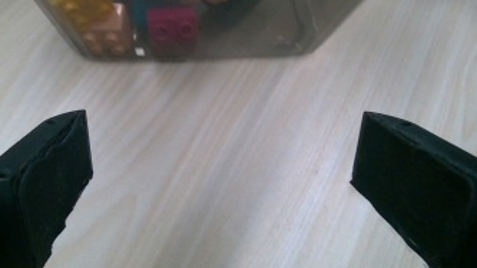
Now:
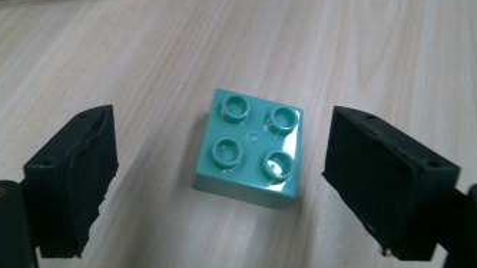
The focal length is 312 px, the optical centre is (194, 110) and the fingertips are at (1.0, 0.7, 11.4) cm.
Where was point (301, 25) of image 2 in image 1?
[427, 90]
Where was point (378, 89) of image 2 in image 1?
[476, 141]
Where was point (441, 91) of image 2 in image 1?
out of view
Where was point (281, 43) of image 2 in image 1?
[413, 103]
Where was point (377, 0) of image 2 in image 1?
out of view
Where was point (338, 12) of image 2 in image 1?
[454, 82]
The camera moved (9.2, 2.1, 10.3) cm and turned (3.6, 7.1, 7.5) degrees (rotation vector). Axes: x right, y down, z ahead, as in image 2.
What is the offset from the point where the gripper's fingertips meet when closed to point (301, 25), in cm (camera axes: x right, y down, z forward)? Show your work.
Match in image 1: (427, 90)
Lens distortion: small
Without the rotation = (427, 90) rotated by (-3.6, -7.1, -7.5) degrees = (368, 85)
Disparity in x = 368 - 301 = 67 px
Pixels from centre = 368 - 194 = 174 px
Depth = (focal length * move right - pixels from centre * move ahead) / disparity = (312 * 9.2 - 174 * 10.3) / 67 = (2870.4 - 1792.2) / 67 = 1078.2 / 67 = 16.1 cm
Right of the camera = (x - centre x) * depth / focal length = (301 - 194) * 16.1 / 312 = 5.5 cm
Down from the camera = (y - centre y) * depth / focal length = (25 - 110) * 16.1 / 312 = -4.4 cm
Offset = (right, down, depth) - fingertips = (5.5, -4.4, 16.1) - (1.0, 0.7, 11.4) = (4.5, -5.1, 4.7) cm
Is that point where the fingertips would close? no
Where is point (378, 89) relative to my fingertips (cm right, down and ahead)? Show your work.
Match in image 1: (476, 141)
Lens distortion: small, but the point shifts too little to triangulate reliably
Depth ~ 14.0 cm
Right of the camera = (x - centre x) * depth / focal length = (378 - 194) * 14.0 / 312 = 8.3 cm
Down from the camera = (y - centre y) * depth / focal length = (89 - 110) * 14.0 / 312 = -0.9 cm
Offset = (right, down, depth) - fingertips = (8.3, -0.9, 14.0) - (1.0, 0.7, 11.4) = (7.3, -1.6, 2.6) cm
Is that point where the fingertips would close? no
